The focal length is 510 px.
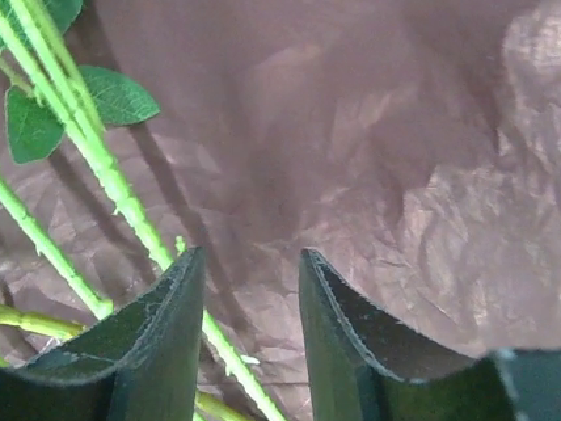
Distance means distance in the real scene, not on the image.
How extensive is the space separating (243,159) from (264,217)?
0.02m

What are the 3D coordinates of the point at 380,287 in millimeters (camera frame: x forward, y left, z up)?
(194, -37, -29)

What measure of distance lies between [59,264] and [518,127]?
0.554 feet

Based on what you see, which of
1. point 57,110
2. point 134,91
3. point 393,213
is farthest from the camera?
point 393,213

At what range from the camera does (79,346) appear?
81 mm

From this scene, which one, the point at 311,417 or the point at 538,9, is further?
the point at 311,417

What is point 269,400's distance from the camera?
0.19 m

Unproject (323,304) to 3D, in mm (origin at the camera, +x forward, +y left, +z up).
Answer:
(103, -8, -19)

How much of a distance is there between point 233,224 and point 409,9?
0.10 meters

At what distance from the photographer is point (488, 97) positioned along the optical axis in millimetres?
183

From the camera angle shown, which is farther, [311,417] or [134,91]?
[311,417]

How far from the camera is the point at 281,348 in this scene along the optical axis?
0.640 ft

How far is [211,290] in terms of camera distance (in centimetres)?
18.8

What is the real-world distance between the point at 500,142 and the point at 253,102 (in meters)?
0.09

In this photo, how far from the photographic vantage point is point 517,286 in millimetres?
200

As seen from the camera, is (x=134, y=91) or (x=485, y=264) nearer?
(x=134, y=91)

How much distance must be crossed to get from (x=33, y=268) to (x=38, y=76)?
0.07m

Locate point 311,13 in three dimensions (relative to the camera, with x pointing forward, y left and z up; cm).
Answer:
(17.0, -1.0, 6.6)

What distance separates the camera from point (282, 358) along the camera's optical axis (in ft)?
0.64

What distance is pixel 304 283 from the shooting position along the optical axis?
0.14 m

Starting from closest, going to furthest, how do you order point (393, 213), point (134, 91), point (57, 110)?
point (57, 110), point (134, 91), point (393, 213)

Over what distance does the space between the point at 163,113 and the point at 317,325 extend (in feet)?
0.32

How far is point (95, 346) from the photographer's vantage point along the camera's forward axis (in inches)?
3.17
